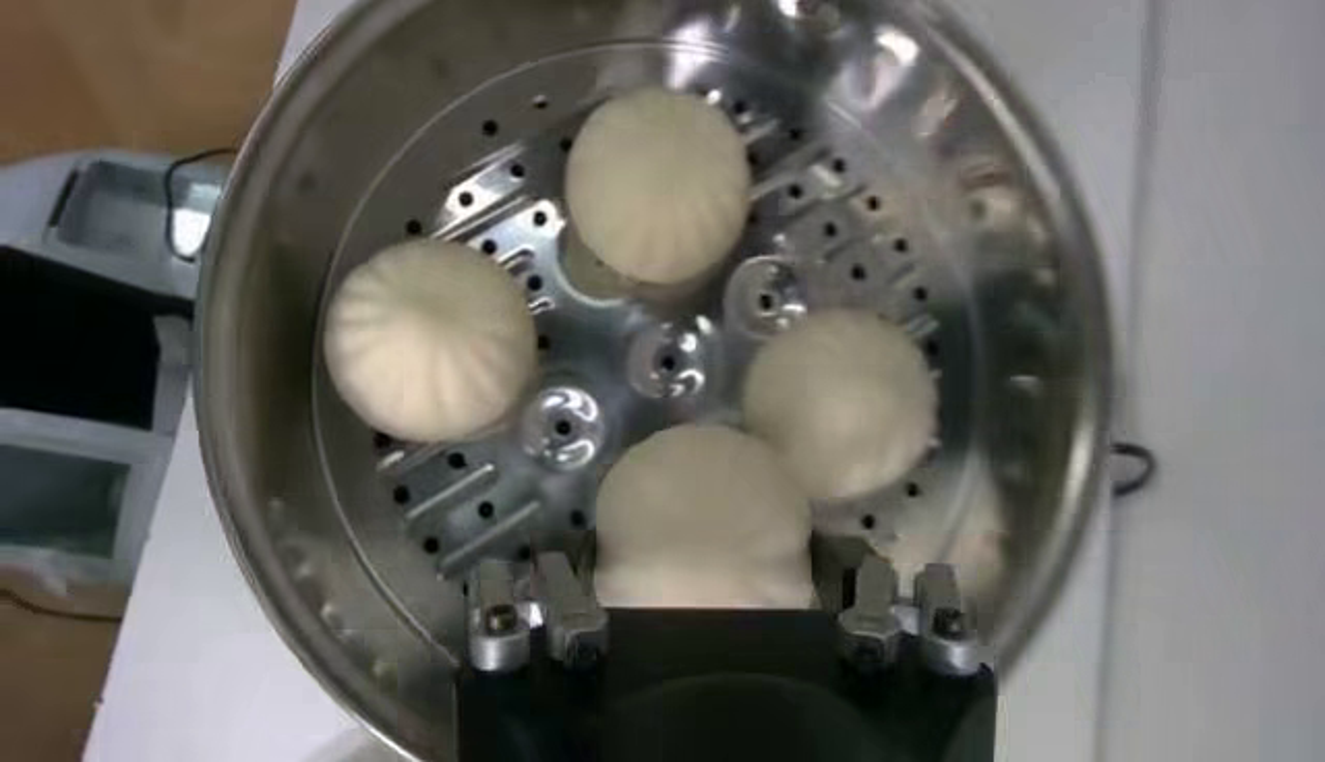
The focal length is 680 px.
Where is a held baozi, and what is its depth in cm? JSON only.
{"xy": [700, 518], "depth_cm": 21.4}
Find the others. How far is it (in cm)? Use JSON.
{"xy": [429, 338], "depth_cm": 22.7}
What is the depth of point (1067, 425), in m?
0.230
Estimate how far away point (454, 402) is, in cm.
23.5
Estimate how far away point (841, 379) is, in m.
0.246
